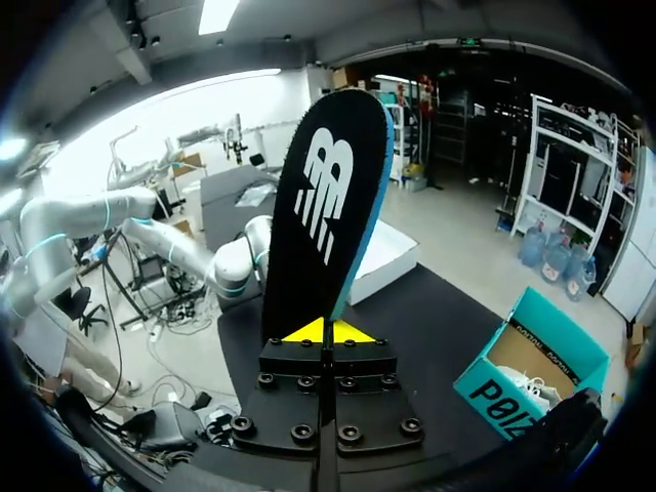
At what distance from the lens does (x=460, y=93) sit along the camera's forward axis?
3709mm

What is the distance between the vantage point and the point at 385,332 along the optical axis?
0.524 meters

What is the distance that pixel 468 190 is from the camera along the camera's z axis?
3.394 metres

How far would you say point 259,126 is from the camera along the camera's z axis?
354.6 centimetres

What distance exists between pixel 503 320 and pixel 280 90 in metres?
5.126

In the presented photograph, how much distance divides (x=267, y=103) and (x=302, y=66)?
1.313m

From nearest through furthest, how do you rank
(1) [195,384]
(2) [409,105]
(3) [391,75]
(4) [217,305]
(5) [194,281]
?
1. (1) [195,384]
2. (4) [217,305]
3. (5) [194,281]
4. (2) [409,105]
5. (3) [391,75]

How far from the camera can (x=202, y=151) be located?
11.229 feet

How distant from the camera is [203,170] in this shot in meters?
3.621

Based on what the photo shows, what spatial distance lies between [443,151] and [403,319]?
233.76 inches

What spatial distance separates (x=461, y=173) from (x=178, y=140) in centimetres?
526.4

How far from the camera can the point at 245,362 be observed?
469mm

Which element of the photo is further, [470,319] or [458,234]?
[458,234]

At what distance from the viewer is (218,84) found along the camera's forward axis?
10.022 ft

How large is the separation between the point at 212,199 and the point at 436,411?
1.877 meters

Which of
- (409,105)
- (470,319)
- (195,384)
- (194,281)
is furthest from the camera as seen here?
(409,105)

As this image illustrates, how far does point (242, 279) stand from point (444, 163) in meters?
5.938

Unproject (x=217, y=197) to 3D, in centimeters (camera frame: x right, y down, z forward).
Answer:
(-92.7, -36.8, 160.0)

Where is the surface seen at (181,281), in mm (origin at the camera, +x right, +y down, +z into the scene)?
(-1459, 389, 1756)

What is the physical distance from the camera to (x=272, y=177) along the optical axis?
6.016ft

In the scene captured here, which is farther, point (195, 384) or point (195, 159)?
point (195, 159)

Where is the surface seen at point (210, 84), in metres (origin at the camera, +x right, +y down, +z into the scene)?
(-2.373, -3.126, 2.973)

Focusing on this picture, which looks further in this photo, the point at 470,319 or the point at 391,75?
the point at 391,75
